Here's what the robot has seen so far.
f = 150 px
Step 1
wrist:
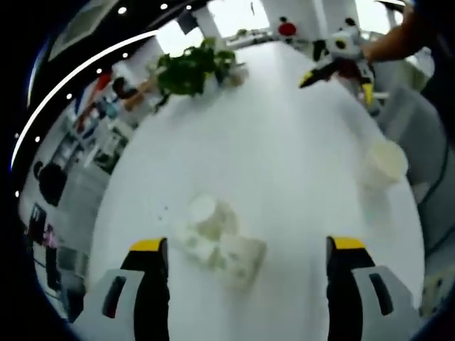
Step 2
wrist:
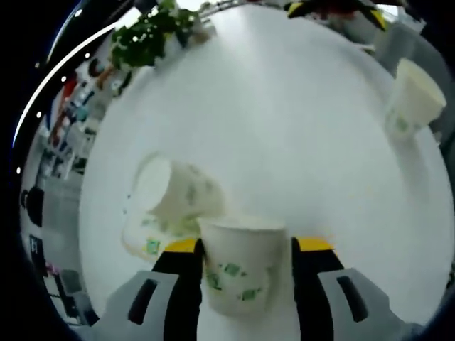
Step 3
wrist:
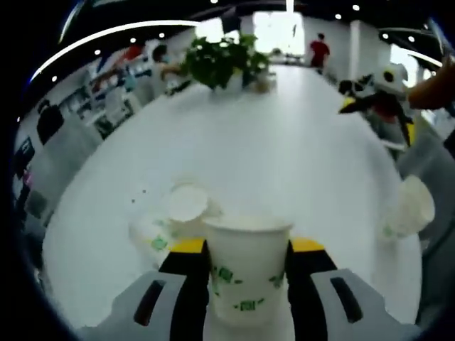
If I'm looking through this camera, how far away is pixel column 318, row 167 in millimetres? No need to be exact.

277

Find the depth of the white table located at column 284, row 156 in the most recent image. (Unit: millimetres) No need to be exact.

306

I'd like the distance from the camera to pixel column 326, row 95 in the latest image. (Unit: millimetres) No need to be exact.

592

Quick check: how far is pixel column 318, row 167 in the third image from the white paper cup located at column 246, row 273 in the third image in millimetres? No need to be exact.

259

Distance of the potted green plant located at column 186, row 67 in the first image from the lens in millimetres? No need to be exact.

441

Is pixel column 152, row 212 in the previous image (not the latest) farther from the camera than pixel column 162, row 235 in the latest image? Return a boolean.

false

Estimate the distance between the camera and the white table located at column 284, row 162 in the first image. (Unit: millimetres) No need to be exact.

317

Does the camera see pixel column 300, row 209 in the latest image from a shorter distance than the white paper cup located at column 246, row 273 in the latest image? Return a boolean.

false

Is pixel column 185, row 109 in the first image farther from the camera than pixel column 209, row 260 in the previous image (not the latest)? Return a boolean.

true

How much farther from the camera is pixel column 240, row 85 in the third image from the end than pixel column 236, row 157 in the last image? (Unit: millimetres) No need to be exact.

309

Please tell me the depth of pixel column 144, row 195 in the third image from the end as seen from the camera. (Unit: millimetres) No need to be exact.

417

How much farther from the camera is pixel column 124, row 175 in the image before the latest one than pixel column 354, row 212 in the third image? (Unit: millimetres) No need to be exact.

65

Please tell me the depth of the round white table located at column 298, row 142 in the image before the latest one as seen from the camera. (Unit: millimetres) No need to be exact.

169

